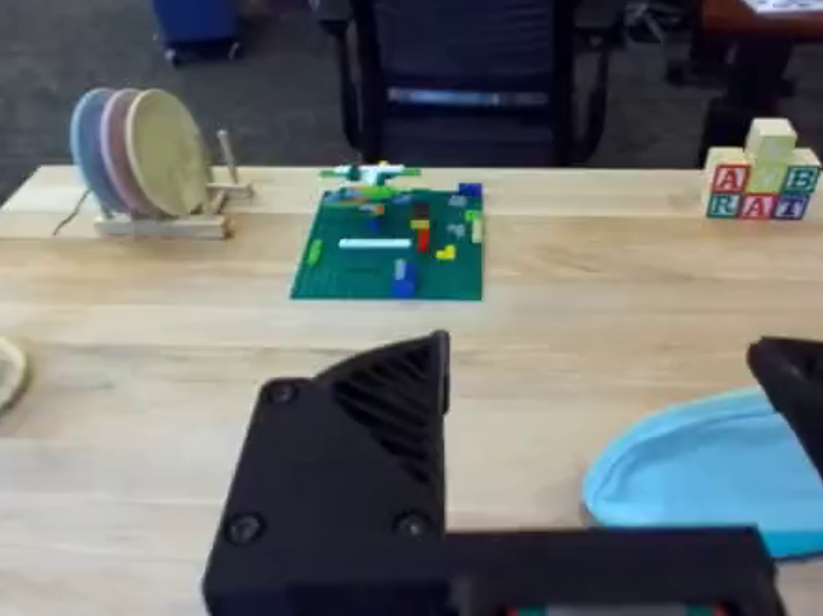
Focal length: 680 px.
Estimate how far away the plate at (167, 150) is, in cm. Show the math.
Real size ~ 11.0 cm
Opposite edges: (138, 95), (194, 207)
Size in the image = sqrt((194 - 138)**2 + (207 - 95)**2) = 125 px
Depth = focal length * real size / size in the image = 680 * 11.0 / 125 = 59.8 cm
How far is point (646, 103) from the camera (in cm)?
268.1
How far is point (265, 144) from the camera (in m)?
2.569
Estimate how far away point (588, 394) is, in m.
0.485
